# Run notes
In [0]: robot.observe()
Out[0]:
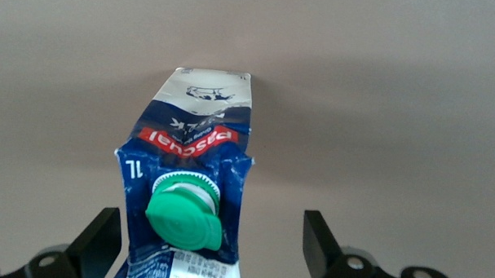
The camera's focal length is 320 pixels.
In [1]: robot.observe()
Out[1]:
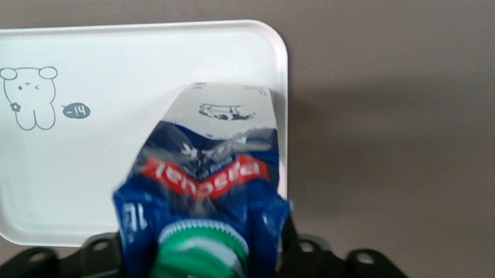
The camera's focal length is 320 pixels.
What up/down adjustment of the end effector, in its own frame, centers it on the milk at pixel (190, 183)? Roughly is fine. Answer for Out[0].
Jog 3 cm up.
